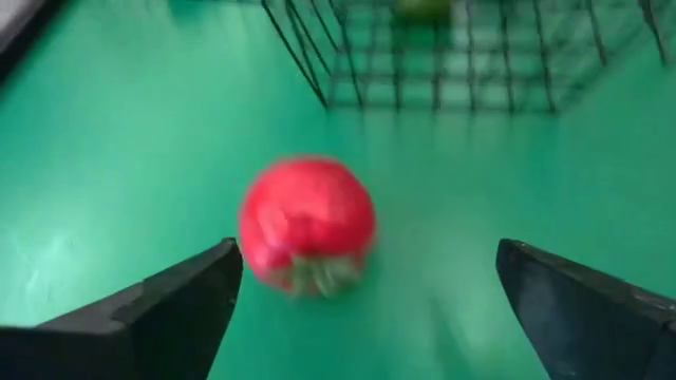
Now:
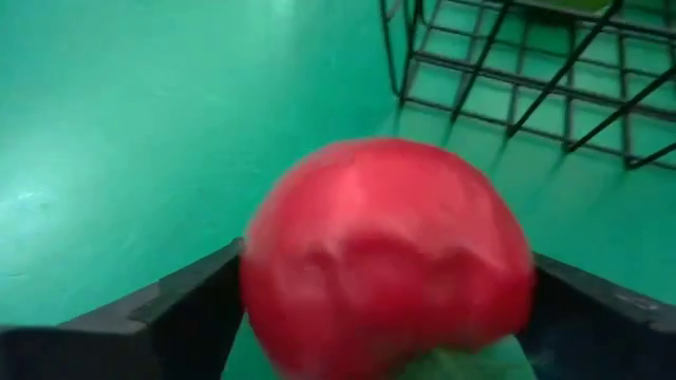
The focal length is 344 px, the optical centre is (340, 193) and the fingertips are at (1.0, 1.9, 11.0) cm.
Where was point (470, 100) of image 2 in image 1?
[369, 94]
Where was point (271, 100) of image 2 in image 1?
[246, 127]
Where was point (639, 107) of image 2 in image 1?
[478, 75]
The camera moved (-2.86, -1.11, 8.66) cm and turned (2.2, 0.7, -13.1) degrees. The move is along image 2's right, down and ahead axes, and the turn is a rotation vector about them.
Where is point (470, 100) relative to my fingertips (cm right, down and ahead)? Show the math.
Same point in image 1: (369, 94)
Lens distortion: small
With the camera's turn undone = (369, 94) rotated by (-2.2, -0.7, 13.1) degrees = (384, 117)
Disparity in x = 384 - 470 = -86 px
Pixels from centre = 384 - 340 = 44 px
Depth = (focal length * move right - pixels from centre * move ahead) / disparity = (344 * (-2.86) - 44 * 8.66) / (-86) = (-983.84 - 381.04) / (-86) = -1364.88 / (-86) = 15.9 cm
Right of the camera = (x - centre x) * depth / focal length = (470 - 340) * 15.9 / 344 = 6.0 cm
Down from the camera = (y - centre y) * depth / focal length = (100 - 193) * 15.9 / 344 = -4.3 cm
From the fingertips = (right, down, depth) - fingertips = (6.0, -4.3, 15.9) - (1.0, 1.9, 11.0) = (5.0, -6.2, 4.9) cm
Between the fingers? no
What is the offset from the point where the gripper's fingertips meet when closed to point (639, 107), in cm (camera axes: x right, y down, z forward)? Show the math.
Same point in image 1: (478, 75)
Lens distortion: small
With the camera's turn undone = (478, 75) rotated by (-2.2, -0.7, 13.1) degrees = (493, 123)
Disparity in x = 493 - 639 = -146 px
Pixels from centre = 493 - 340 = 153 px
Depth = (focal length * move right - pixels from centre * move ahead) / disparity = (344 * (-2.86) - 153 * 8.66) / (-146) = (-983.84 - 1324.98) / (-146) = -2308.82 / (-146) = 15.8 cm
Right of the camera ~ 13.9 cm
Down from the camera ~ -4.0 cm
From the fingertips = (right, down, depth) - fingertips = (13.9, -4.0, 15.8) - (1.0, 1.9, 11.0) = (12.9, -5.9, 4.8) cm
Between the fingers? no
